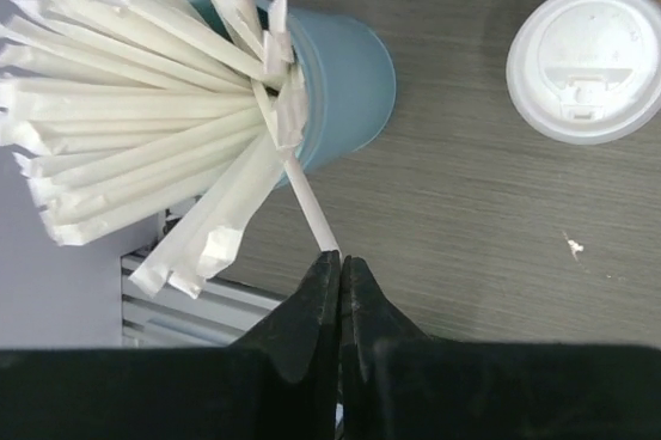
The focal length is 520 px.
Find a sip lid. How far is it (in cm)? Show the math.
Pixel: (592, 61)
Edges: (537, 8), (648, 119)
Size in pixels = √((648 − 537)² + (119 − 8)²) = 157 px
Physical size ≈ 9.2 cm
Distance from the camera = focal length × physical size / size in pixels = 520 × 9.2 / 157 = 30.5 cm
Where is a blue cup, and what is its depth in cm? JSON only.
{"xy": [342, 54], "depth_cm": 29.4}
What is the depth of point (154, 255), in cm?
23.5
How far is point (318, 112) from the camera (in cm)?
26.1
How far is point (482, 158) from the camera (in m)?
0.379
